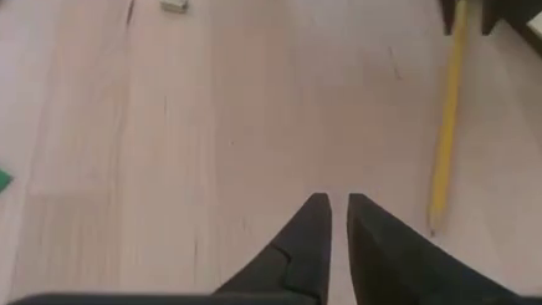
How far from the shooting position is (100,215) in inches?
8.13

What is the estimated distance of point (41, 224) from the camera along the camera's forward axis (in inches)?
8.06

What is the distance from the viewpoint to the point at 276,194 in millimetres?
212

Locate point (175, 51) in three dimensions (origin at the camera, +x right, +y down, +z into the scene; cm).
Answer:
(-5.8, -6.2, 25.2)

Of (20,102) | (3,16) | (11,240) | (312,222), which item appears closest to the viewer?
(312,222)

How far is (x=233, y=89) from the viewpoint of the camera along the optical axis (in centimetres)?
24.0

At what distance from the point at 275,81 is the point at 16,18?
6.59 inches

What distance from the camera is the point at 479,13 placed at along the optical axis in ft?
0.885

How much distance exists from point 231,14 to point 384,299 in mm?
229

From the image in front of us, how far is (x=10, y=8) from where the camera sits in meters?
0.265

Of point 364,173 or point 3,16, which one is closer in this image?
point 364,173

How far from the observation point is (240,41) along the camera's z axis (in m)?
0.256

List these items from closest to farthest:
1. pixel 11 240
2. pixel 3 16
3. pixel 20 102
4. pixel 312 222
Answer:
pixel 312 222 → pixel 11 240 → pixel 20 102 → pixel 3 16

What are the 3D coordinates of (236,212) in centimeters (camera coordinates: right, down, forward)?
(-1.7, 3.0, 20.8)

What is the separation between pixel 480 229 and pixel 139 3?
0.248 m

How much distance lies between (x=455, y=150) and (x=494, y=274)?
70 mm

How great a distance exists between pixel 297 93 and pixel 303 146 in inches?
1.36

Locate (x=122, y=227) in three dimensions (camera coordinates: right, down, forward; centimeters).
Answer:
(-7.2, 3.7, 20.4)

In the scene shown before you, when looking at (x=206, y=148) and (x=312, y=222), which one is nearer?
(x=312, y=222)

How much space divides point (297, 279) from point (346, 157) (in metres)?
0.165

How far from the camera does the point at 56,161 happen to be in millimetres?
220

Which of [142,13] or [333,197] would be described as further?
[142,13]

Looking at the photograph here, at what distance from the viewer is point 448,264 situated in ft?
0.216
